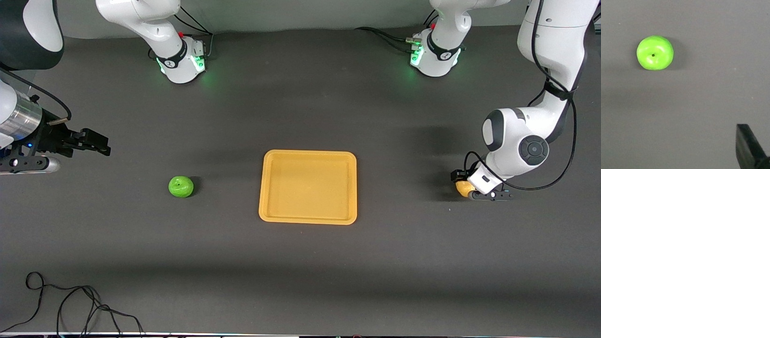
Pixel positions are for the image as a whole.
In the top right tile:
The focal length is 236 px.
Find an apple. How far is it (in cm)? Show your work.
Position in the image: (655, 53)
Endpoints: (636, 52), (674, 52)
Size in pixels = 674 - 636 = 38 px
Actual size ≈ 8.0 cm
Depth = focal length · actual size / size in pixels = 236 · 8.0 / 38 = 49.7 cm
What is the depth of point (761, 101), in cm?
57.9
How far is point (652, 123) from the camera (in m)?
0.59
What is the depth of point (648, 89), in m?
0.58
